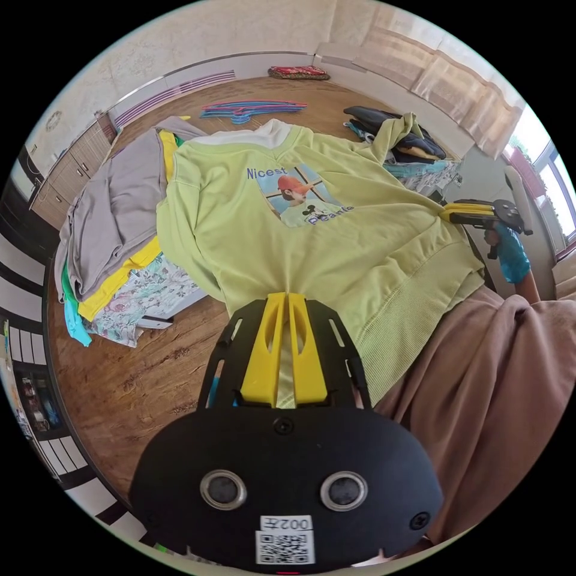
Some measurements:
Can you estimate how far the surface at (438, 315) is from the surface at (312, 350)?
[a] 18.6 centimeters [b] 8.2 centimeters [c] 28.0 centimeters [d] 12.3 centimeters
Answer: a
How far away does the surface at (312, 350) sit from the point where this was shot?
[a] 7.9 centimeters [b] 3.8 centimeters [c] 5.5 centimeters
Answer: a
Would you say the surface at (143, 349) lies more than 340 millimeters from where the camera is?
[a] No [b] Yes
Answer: b
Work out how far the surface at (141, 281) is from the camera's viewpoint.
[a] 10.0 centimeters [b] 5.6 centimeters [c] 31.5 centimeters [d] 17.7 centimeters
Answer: c
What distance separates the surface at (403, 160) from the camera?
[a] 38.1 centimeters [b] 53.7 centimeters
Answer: a
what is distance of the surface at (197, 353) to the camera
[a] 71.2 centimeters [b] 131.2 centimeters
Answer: a
